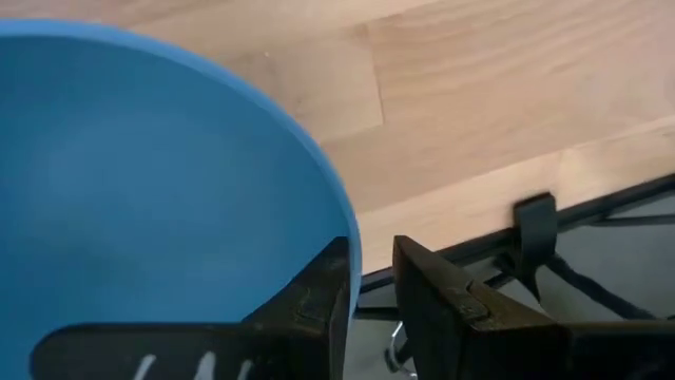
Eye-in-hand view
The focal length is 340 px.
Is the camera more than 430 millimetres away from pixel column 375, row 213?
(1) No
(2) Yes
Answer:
1
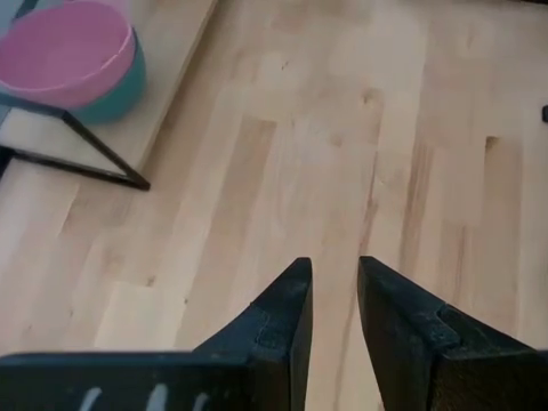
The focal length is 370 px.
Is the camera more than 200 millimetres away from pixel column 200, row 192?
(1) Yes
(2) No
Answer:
1
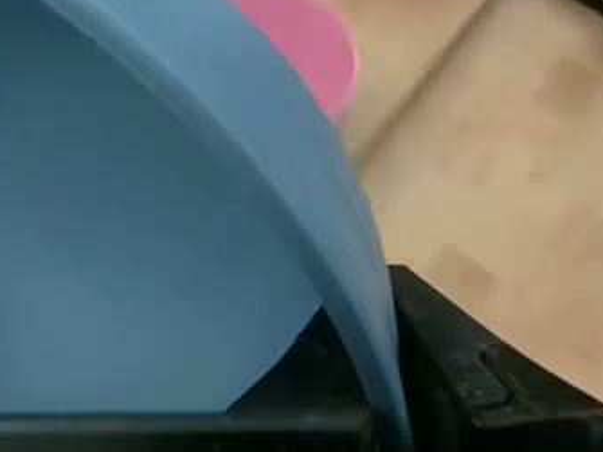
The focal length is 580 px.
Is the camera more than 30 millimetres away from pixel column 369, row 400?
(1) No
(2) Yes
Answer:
2
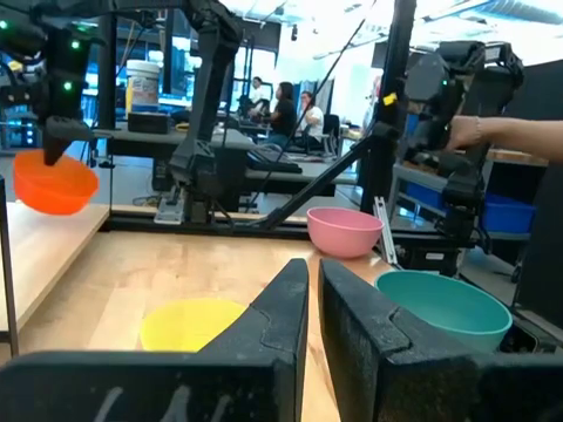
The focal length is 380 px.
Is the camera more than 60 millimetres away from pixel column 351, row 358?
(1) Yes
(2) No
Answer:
1
